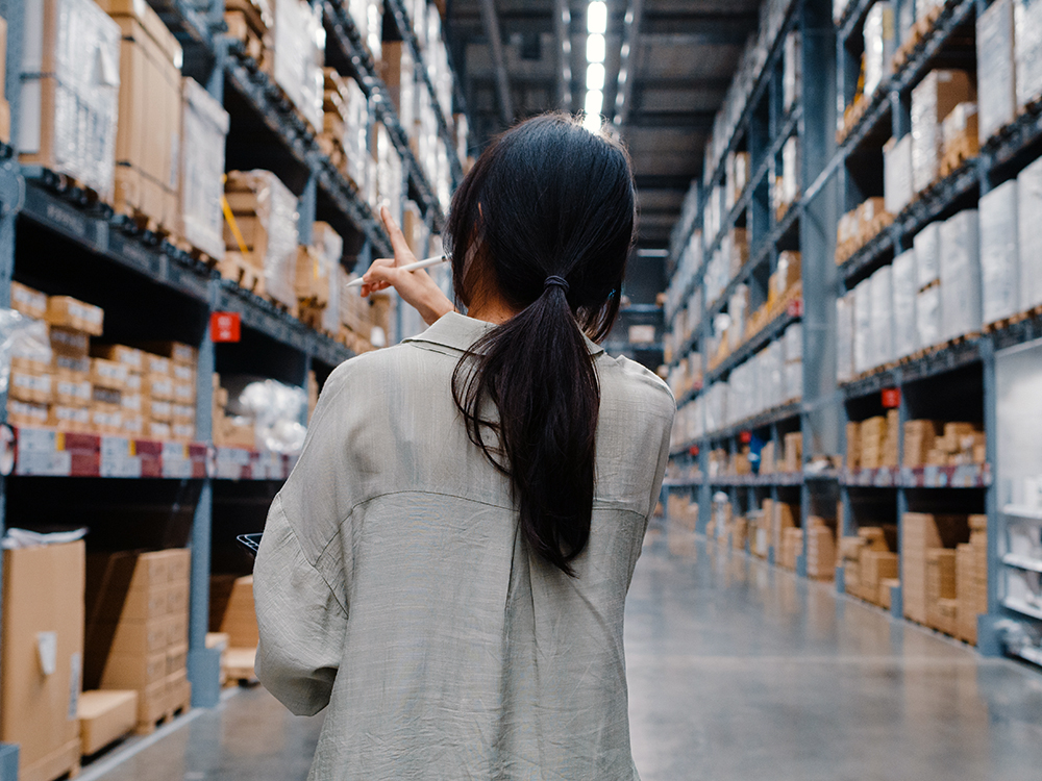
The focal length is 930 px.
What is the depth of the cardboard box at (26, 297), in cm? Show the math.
Edges: (10, 293), (46, 308)
Real size ≈ 11.4 cm
Size in the image = √((46 − 10)² + (308 − 293)²) = 39 px
Depth = focal length × real size / size in the image = 930 × 11.4 / 39 = 271.8 cm
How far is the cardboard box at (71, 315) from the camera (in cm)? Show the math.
Edges: (47, 307), (103, 321)
Real size ≈ 17.7 cm
Size in the image = √((103 − 47)² + (321 − 307)²) = 58 px
Depth = focal length × real size / size in the image = 930 × 17.7 / 58 = 283.8 cm
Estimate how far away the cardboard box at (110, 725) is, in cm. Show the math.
Edges: (91, 690), (91, 755)
Real size ≈ 21.3 cm
Size in the image = 755 − 690 = 65 px
Depth = focal length × real size / size in the image = 930 × 21.3 / 65 = 304.8 cm
